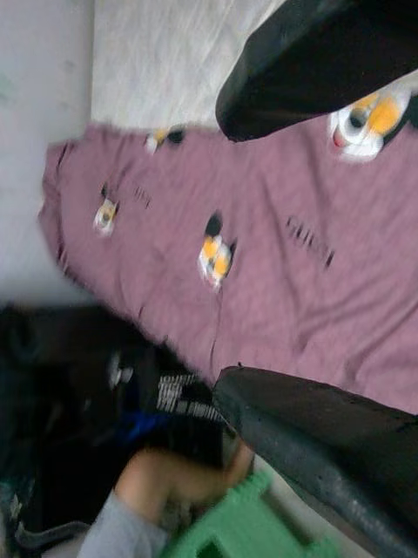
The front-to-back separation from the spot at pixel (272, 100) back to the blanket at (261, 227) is 474 mm.
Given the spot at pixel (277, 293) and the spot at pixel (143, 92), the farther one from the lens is the spot at pixel (143, 92).
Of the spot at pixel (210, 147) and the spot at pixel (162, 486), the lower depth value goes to the spot at pixel (210, 147).
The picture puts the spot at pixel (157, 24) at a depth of 801 mm.
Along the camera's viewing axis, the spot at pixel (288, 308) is 527 mm out.
